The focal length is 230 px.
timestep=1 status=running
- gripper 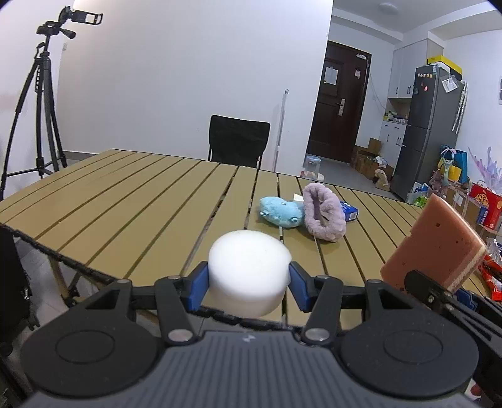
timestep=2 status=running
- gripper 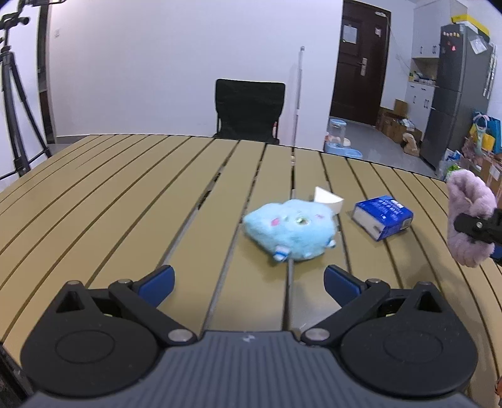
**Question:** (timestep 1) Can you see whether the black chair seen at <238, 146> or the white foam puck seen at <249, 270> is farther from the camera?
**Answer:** the black chair

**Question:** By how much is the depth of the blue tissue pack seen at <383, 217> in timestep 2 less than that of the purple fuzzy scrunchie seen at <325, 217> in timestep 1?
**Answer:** 11.3cm

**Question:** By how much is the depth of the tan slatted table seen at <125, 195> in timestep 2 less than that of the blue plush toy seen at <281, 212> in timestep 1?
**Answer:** 7.8cm

